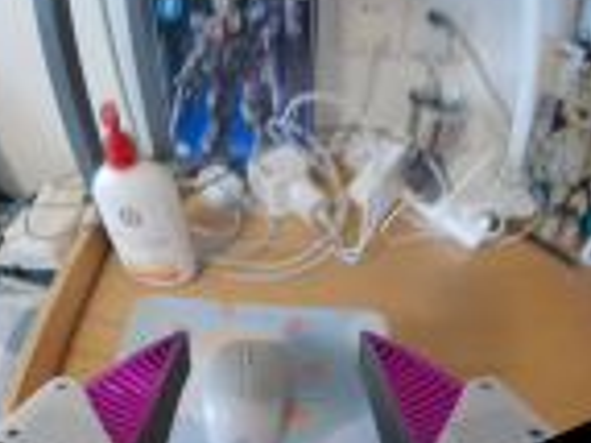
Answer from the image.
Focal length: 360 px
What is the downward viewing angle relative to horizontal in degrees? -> 45
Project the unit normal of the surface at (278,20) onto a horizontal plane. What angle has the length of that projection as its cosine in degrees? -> 1
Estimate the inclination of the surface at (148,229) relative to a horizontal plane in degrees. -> 89
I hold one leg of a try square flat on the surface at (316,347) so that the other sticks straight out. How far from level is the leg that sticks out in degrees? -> 90
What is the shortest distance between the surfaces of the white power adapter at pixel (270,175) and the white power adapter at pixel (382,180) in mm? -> 57
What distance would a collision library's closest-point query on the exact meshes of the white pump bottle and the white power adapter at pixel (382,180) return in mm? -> 175
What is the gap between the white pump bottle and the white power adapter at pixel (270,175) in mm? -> 118
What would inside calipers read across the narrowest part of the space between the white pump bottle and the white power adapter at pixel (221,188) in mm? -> 108
